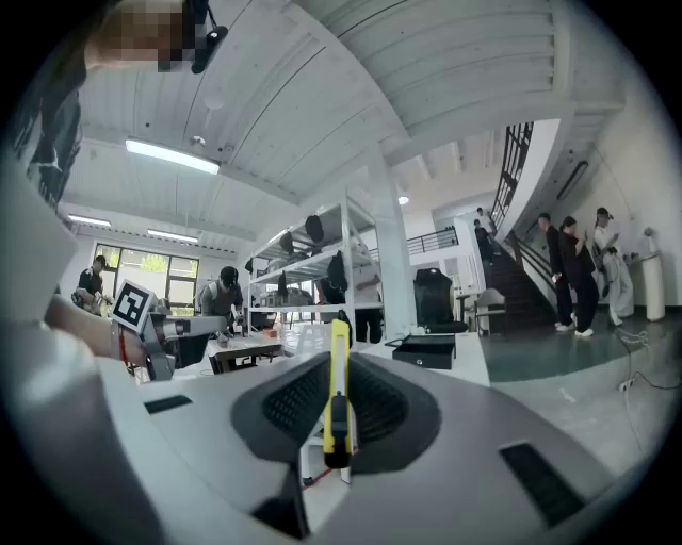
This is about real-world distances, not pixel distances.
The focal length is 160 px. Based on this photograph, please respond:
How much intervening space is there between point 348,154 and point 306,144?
55.7 cm

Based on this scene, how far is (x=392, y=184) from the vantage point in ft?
5.015

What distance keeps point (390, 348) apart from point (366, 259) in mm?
813

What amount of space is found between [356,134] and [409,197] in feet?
18.487

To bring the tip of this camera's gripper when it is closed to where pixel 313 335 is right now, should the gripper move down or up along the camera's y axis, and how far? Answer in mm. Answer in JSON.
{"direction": "down", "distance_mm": 405}

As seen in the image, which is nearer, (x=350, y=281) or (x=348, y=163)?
(x=350, y=281)

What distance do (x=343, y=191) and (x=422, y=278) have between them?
4.685ft

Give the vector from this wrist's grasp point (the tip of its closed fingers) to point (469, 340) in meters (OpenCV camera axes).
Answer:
(0.743, 0.337, 0.652)

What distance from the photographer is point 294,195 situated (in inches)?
96.42

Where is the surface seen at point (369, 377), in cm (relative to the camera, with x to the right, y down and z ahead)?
(1.4, 5.9, 8.1)

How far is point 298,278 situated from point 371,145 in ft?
6.291

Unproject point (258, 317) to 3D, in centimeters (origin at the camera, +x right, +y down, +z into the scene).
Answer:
(-143.3, 74.2, 245.6)

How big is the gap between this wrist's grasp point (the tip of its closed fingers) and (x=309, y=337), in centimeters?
113.5

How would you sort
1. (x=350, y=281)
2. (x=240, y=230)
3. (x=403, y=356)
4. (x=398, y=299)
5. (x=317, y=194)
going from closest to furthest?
(x=403, y=356) < (x=350, y=281) < (x=398, y=299) < (x=317, y=194) < (x=240, y=230)

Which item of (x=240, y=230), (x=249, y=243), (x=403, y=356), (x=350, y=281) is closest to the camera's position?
(x=403, y=356)

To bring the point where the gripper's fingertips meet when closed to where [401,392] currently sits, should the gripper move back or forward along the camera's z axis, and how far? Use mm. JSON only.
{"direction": "back", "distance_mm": 47}

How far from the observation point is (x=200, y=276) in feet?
12.616

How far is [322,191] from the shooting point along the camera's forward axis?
2174 mm

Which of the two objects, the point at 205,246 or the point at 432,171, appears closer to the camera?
the point at 205,246

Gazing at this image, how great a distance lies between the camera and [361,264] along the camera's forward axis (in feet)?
5.451

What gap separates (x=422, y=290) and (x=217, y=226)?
4.209 metres

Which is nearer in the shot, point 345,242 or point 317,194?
point 345,242

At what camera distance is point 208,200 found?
2.226 metres

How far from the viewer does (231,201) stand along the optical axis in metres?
2.399

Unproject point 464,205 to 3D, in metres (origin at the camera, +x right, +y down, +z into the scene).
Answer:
(4.638, -2.618, 5.063)

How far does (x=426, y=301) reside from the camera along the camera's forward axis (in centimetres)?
182.9

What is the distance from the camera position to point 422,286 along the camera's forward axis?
1.890 meters
